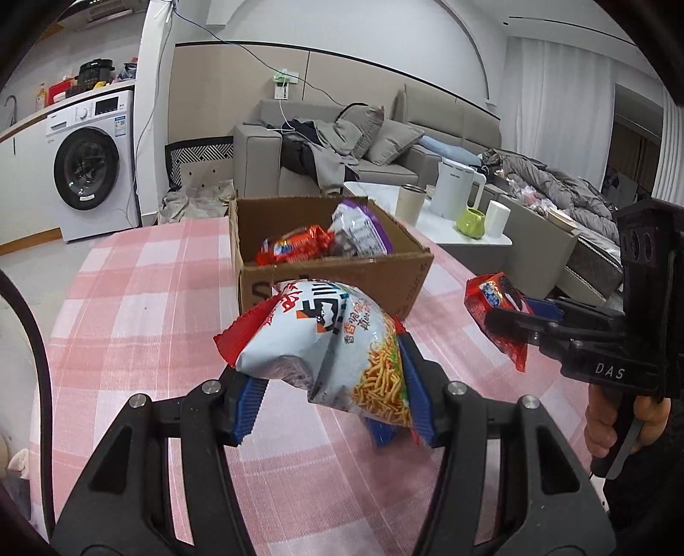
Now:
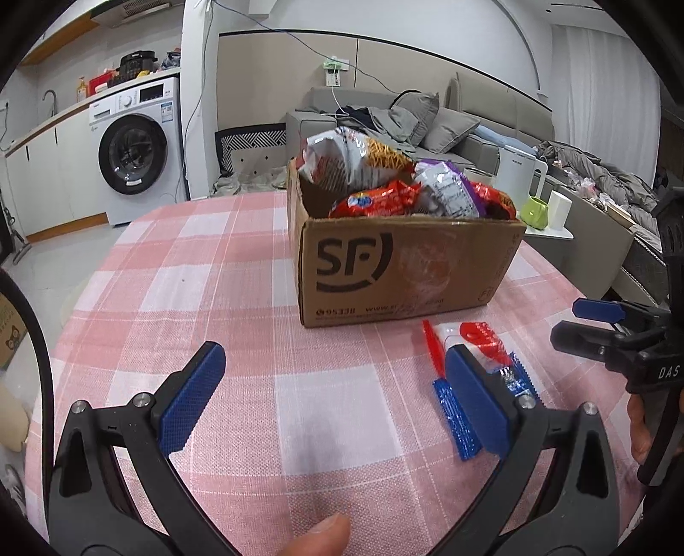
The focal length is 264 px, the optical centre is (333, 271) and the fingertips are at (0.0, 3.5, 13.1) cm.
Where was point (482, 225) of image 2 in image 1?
[388, 261]
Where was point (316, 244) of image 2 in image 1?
[250, 286]
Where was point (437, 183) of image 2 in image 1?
[351, 227]
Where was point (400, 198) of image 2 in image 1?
[317, 242]
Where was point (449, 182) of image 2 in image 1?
[361, 226]
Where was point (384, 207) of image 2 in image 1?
[303, 252]
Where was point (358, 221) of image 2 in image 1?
[281, 267]
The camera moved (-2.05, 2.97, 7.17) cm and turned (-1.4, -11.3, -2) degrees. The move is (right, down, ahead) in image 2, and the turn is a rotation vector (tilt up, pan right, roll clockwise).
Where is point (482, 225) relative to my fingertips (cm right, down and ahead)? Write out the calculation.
In image 1: (388, 261)
Lens distortion: too large to triangulate
Depth by eye ≈ 23.5 cm
Right of the camera ≈ 15.2 cm
Down from the camera ≈ -4.6 cm
From the fingertips = (right, down, depth) - fingertips = (15.2, -4.6, 23.5) - (0.0, 3.5, 13.1) = (15.2, -8.1, 10.4) cm
If I closed now, would that point be between the fingertips? no
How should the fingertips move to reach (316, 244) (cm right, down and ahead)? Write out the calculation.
In image 1: (250, 286)
Lens distortion: small
Without the rotation = (250, 286) rotated by (1.4, 11.3, 2) degrees = (304, 277)
Parallax in y = 277 - 244 = 33 px
Pixels from centre = 277 - 271 = 6 px
Depth = (focal length * move down - pixels from centre * move ahead) / parallax = (264 * 2.97 - 6 * 7.17) / 33 = (784.08 - 43.02) / 33 = 741.06 / 33 = 22.5 cm
Right of the camera = (x - centre x) * depth / focal length = (316 - 333) * 22.5 / 264 = -1.4 cm
Down from the camera = (y - centre y) * depth / focal length = (244 - 271) * 22.5 / 264 = -2.3 cm
From the fingertips = (right, down, depth) - fingertips = (-1.4, -2.3, 22.5) - (0.0, 3.5, 13.1) = (-1.4, -5.8, 9.4) cm
If I closed now, would that point be between the fingertips? no
